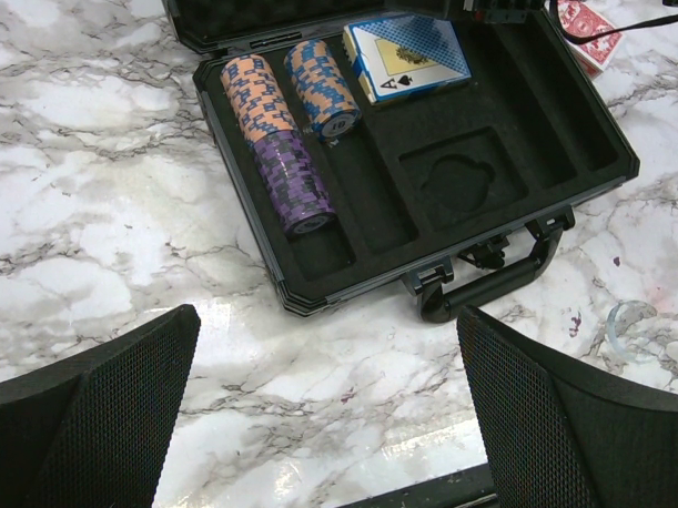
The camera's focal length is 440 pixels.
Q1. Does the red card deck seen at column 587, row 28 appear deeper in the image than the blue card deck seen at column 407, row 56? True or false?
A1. true

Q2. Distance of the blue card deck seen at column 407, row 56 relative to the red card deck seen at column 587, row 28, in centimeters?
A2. 25.4 cm

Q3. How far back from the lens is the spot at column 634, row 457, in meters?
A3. 0.059 m

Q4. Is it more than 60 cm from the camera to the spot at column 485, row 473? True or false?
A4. false

